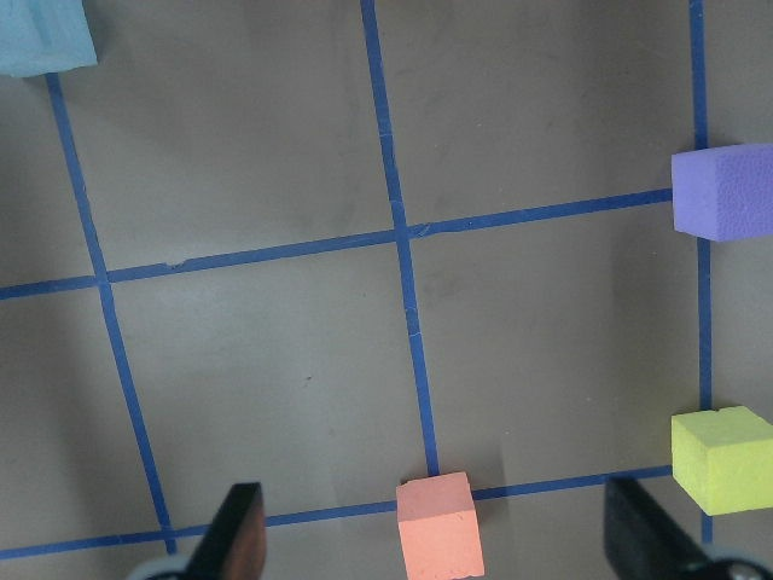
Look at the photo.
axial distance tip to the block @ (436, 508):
26.9 centimeters
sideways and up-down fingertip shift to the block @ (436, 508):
right 2.5 centimeters, down 14.5 centimeters
